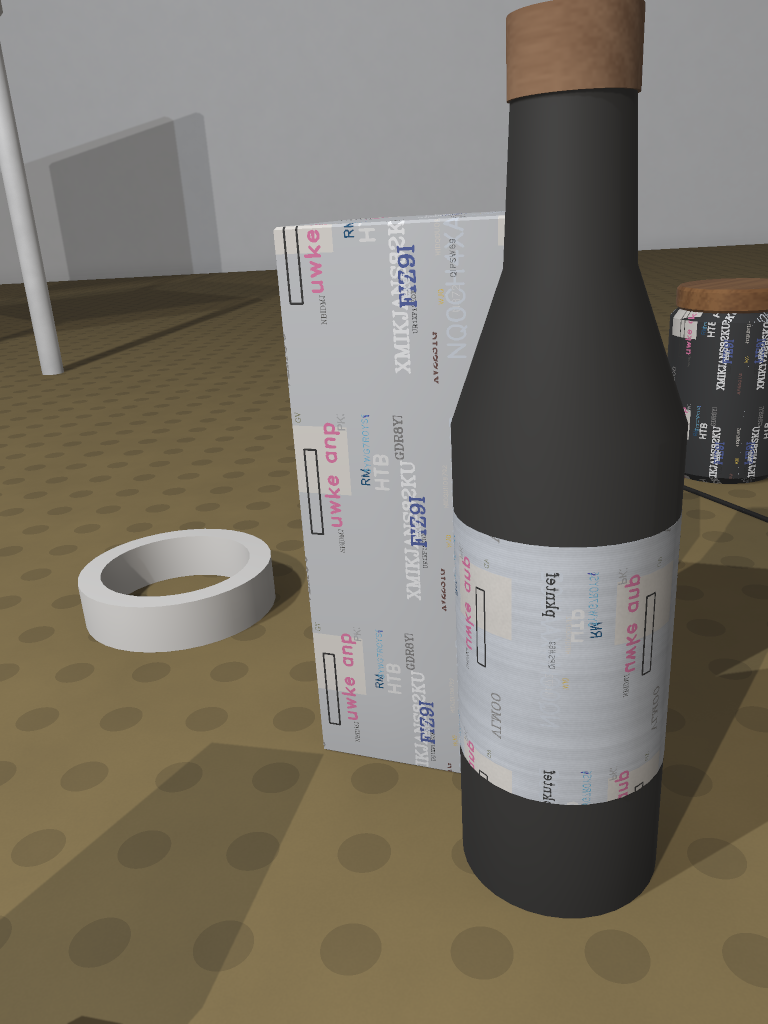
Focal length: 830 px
The camera sees the bottle at pixel x=567, y=491 at a depth of eight inches.
As the crow flies, point x=529, y=74 to the box at pixel x=383, y=463 is five inches.
The actual distance between point x=90, y=60 and the jar at pixel x=723, y=377 is close to one hundred eight inches.
Along the camera's viewing axis, the jar at pixel x=723, y=377 is twenty-one inches out.
The straight-line distance between the bottle at pixel x=567, y=491 and point x=23, y=804 is nine inches.
A string stretched from point x=527, y=1009 to point x=69, y=374 would measure forty-two inches.
